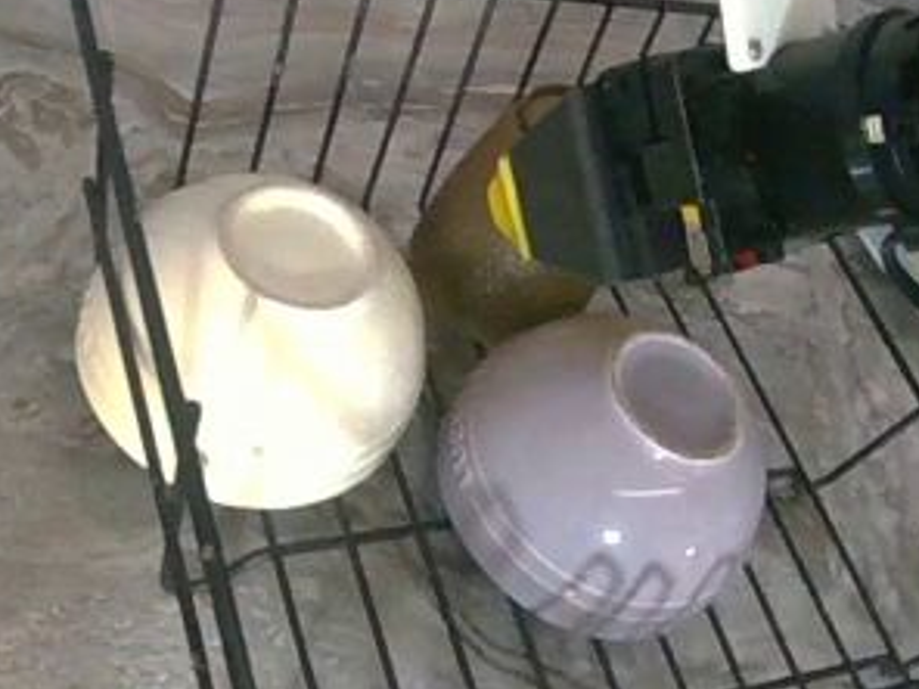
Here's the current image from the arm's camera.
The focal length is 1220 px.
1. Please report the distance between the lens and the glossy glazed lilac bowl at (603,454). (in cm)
Along the camera's viewing axis, the glossy glazed lilac bowl at (603,454) is 37.4 centimetres out.
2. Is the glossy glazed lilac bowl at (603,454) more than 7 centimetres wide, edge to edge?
yes
